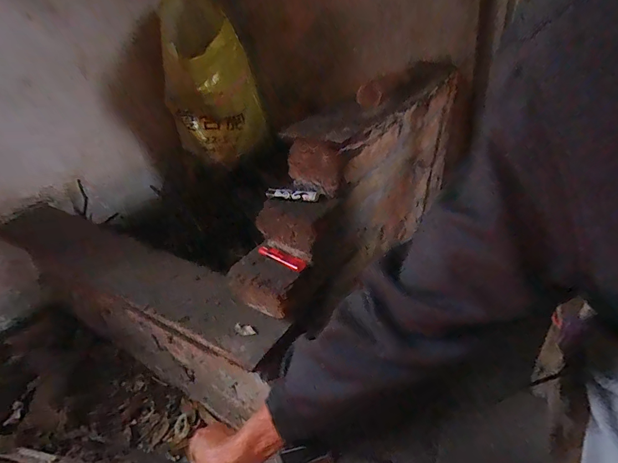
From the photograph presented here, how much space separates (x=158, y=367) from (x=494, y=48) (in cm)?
116.4

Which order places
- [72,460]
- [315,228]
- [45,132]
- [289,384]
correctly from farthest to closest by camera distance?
[45,132] > [72,460] > [315,228] > [289,384]

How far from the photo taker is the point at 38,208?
98.1cm

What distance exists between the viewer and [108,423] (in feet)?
2.491

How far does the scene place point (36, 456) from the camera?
2.299 ft

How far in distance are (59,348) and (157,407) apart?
1.629 feet

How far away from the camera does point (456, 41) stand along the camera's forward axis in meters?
0.899

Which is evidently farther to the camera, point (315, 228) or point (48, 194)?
point (48, 194)

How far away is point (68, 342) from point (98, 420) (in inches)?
16.94

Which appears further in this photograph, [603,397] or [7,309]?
[7,309]

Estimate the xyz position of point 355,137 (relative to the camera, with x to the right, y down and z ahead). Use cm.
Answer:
(7.1, -14.2, 52.8)

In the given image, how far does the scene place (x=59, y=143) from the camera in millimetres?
1015

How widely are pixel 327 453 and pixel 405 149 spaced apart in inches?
22.56

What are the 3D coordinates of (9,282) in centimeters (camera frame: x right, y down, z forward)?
(-86.7, 14.8, 101.3)

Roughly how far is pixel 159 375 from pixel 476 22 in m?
1.164

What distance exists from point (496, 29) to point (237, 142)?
0.785m

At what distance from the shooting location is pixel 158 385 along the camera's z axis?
2.723ft

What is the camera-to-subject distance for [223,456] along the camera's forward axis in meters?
0.439

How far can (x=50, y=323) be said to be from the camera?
106.4 cm

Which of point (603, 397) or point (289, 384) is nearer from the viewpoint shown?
point (603, 397)

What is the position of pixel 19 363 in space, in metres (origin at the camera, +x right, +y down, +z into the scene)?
(-0.797, 0.363, 0.962)

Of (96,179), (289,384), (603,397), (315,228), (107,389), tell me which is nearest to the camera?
(603,397)

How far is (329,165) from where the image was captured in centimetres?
52.5
